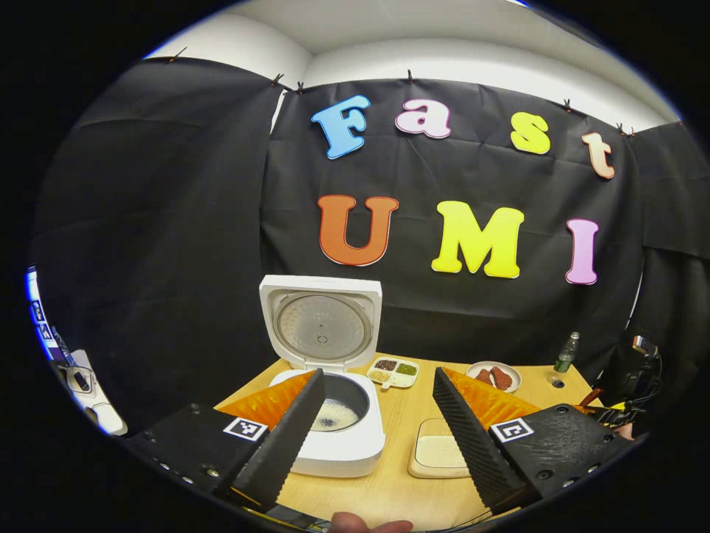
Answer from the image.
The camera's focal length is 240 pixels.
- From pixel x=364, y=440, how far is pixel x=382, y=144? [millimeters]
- 994 millimeters
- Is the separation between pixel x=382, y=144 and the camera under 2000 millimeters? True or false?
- true
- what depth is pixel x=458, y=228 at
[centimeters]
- 77 centimeters
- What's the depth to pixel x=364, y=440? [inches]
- 11 inches
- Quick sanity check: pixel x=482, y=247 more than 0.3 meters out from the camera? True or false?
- true
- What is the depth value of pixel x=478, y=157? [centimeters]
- 69 centimeters
